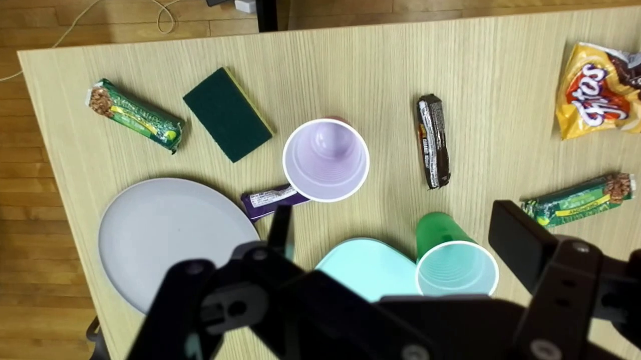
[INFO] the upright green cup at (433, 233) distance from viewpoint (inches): 18.4
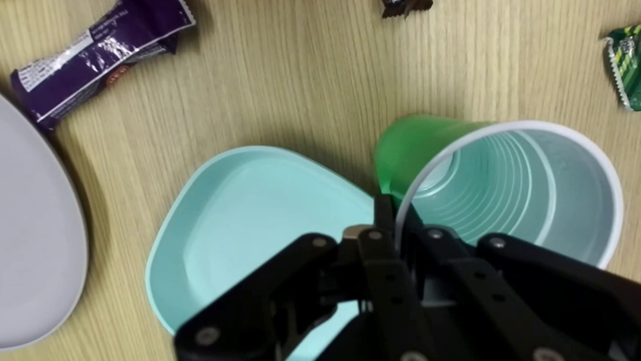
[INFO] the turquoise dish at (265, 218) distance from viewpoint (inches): 11.3
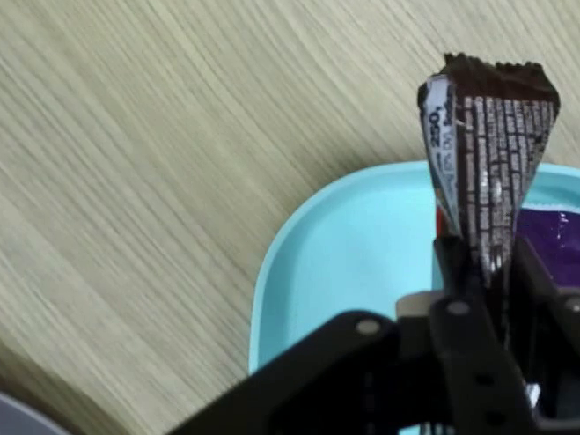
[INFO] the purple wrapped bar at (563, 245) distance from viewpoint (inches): 11.0
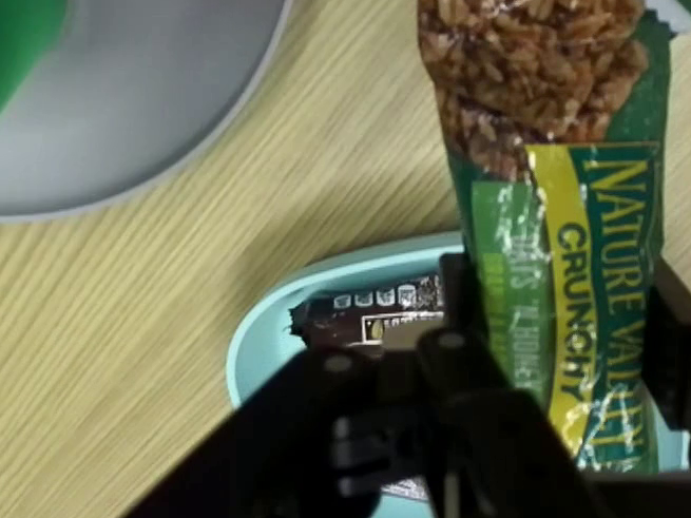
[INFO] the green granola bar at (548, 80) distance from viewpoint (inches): 5.4
